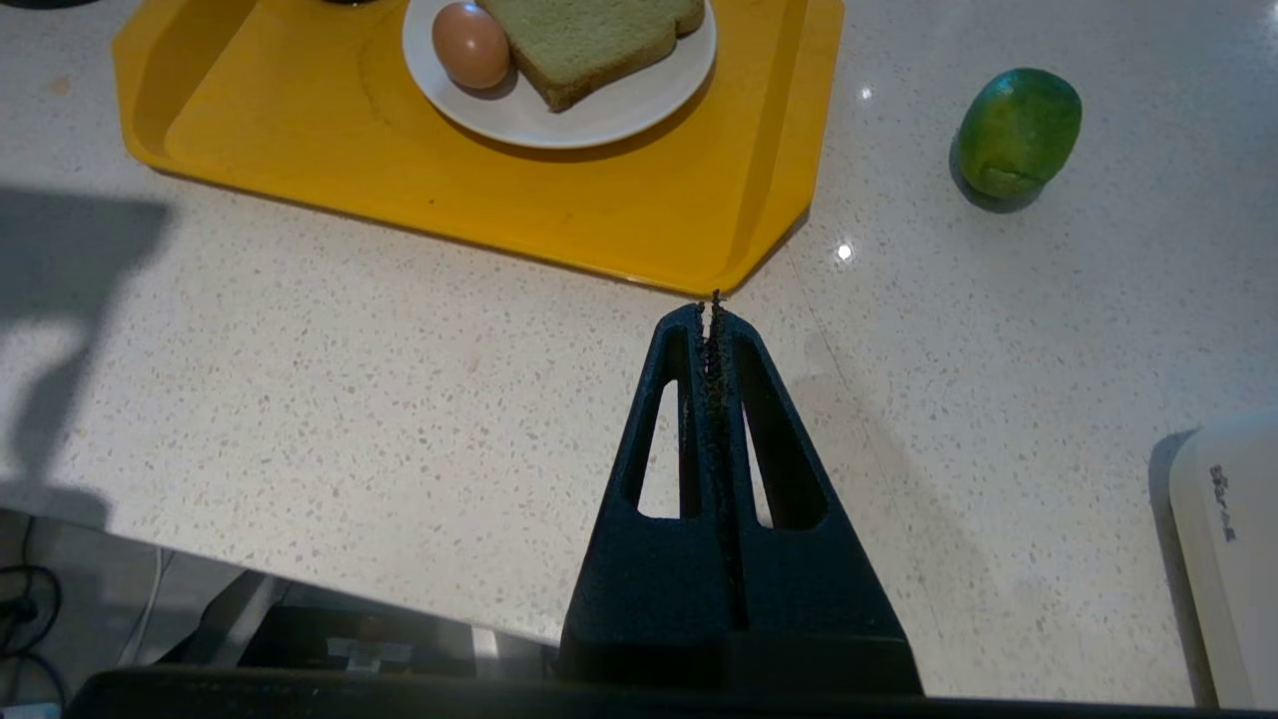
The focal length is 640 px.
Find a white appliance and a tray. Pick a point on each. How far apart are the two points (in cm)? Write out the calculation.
White appliance: at (1228, 559), depth ≈ 27.7 cm
Tray: at (479, 190), depth ≈ 38.5 cm
Offset across the image ≈ 40.1 cm
Depth offset = 38.5 - 27.7 = 10.8 cm
Straight-line distance = √(offset across the image² + depth offset²) = √(40.1² + 10.8²) = 41.5 cm
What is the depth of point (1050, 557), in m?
0.316
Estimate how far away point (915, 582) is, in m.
0.309
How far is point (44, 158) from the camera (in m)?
0.387
